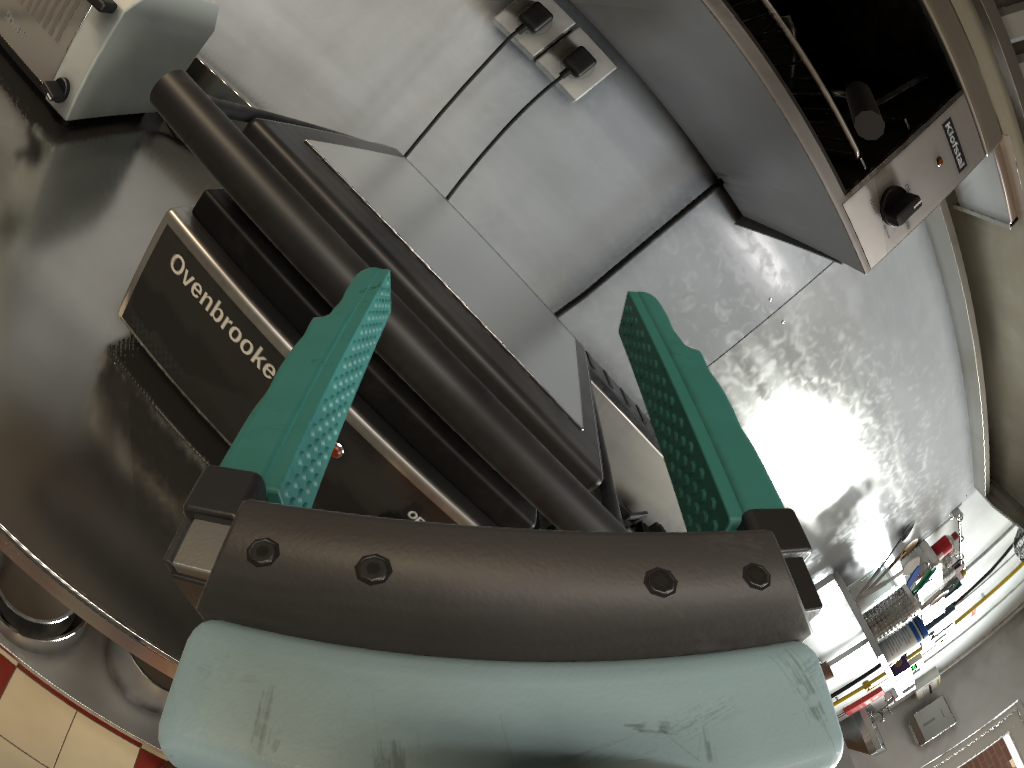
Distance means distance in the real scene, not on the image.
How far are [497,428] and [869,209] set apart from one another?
1.587ft

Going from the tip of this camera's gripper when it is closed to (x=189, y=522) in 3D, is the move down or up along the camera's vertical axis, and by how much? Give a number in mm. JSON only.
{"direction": "down", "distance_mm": 52}

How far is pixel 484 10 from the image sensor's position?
57.7cm

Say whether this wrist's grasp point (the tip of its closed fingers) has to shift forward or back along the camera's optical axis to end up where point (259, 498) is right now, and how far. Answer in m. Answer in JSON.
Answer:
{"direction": "back", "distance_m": 0.091}

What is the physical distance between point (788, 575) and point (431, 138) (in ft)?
2.474

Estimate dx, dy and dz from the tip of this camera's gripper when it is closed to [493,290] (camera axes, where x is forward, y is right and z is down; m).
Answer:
(0.259, -0.015, -0.053)

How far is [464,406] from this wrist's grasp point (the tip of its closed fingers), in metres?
0.073

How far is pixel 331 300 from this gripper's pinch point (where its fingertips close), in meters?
0.094

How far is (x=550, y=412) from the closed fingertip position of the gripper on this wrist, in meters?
0.181

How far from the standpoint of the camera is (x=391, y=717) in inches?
1.59

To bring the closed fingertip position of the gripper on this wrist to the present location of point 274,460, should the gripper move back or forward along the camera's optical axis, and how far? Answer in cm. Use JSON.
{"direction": "back", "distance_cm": 8.4}

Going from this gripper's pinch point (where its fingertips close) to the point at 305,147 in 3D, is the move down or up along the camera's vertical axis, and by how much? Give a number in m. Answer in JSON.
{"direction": "up", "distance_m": 0.139}

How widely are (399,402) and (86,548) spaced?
0.242 meters

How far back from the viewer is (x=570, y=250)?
30.36 inches

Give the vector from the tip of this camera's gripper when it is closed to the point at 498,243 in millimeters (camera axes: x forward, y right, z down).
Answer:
(597, -20, -197)

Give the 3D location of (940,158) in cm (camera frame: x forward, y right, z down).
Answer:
(36.7, 49.8, -26.2)

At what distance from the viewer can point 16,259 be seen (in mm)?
253

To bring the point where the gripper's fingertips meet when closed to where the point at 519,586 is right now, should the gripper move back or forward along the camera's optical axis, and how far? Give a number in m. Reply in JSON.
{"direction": "back", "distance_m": 0.109}

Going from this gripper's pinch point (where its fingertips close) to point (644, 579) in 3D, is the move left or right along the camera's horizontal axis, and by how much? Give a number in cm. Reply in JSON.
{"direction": "right", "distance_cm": 1.9}

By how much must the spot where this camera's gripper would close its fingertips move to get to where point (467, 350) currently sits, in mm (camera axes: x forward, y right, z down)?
(143, -27, 8)
